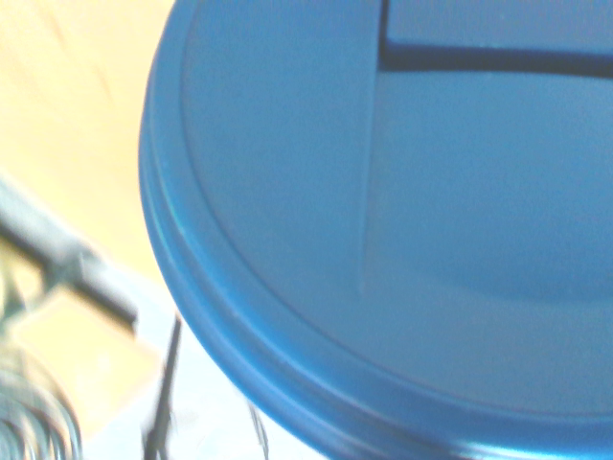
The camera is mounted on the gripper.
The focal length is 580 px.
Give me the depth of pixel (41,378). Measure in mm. 435 mm.
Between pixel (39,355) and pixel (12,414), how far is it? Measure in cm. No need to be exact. 6 cm.
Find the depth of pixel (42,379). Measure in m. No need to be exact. 0.44 m.
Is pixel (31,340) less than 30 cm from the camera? Nope.
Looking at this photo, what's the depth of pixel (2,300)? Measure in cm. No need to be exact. 41 cm.
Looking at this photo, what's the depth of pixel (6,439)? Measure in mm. 447 mm.
